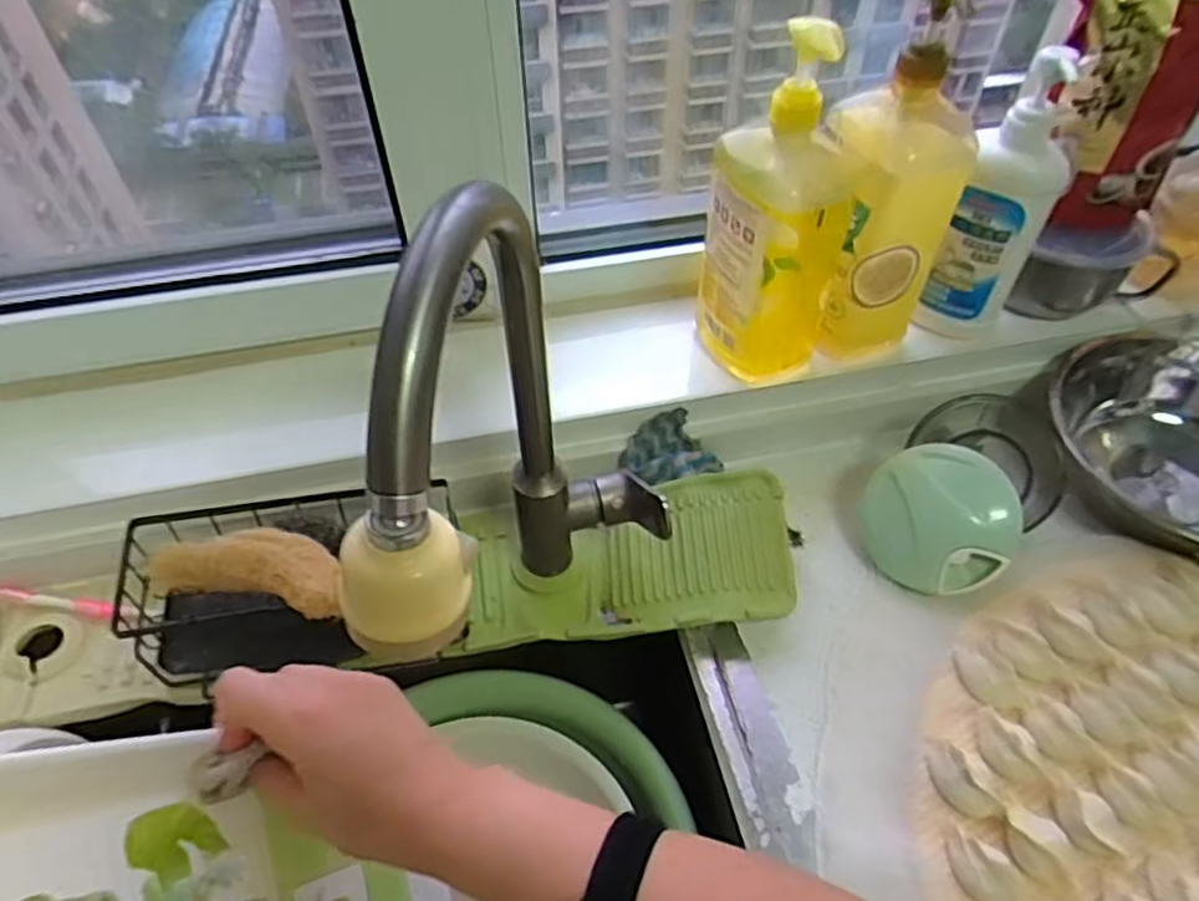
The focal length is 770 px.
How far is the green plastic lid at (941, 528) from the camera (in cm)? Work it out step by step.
Endpoints: (858, 519), (1023, 519)
Physical span ≈ 13.5 cm
Span in pixels = 1023 − 858 = 165 px
Distance from the camera = focal length × physical span / span in pixels = 770 × 13.5 / 165 = 63.0 cm
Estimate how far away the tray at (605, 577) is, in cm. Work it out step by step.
Endpoints: (472, 579), (791, 543)
Physical span ≈ 26.6 cm
Span in pixels = √((791 − 472)² + (579 − 543)²) = 321 px
Distance from the camera = focal length × physical span / span in pixels = 770 × 26.6 / 321 = 63.8 cm
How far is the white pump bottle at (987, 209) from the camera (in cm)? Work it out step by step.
Endpoints: (1062, 45), (961, 338)
Physical span ≈ 24.9 cm
Span in pixels = √((1062 − 961)² + (338 − 45)²) = 310 px
Distance from the camera = focal length × physical span / span in pixels = 770 × 24.9 / 310 = 61.8 cm
